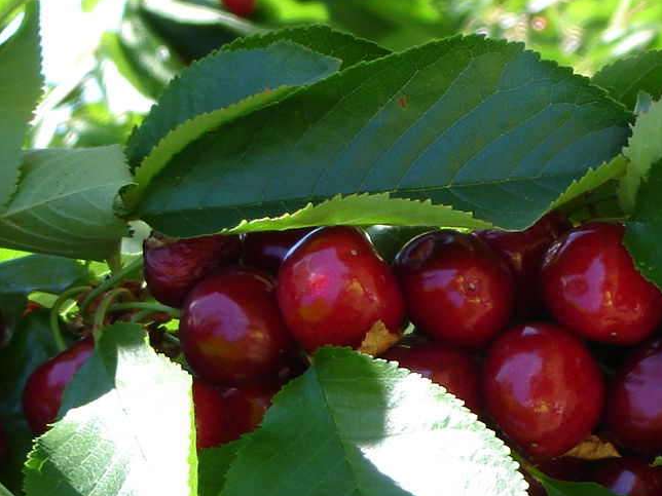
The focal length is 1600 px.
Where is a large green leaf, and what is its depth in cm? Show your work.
Pixel: (399, 140)
Opposite edges: (150, 183), (620, 108)
Size in pixels = sqrt((620 - 150)**2 + (183 - 108)**2) = 476 px
Physical size ~ 9.0 cm
Distance from the camera = focal length * physical size / size in pixels = 1600 * 9.0 / 476 = 30.3 cm
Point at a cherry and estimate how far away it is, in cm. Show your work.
Pixel: (542, 388)
Opposite edges: (516, 328), (568, 450)
Size in pixels = sqrt((568 - 516)**2 + (450 - 328)**2) = 133 px
Physical size ~ 2.5 cm
Distance from the camera = focal length * physical size / size in pixels = 1600 * 2.5 / 133 = 30.1 cm
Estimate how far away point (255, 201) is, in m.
0.307
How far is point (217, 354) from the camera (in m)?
0.302
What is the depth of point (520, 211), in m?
0.295
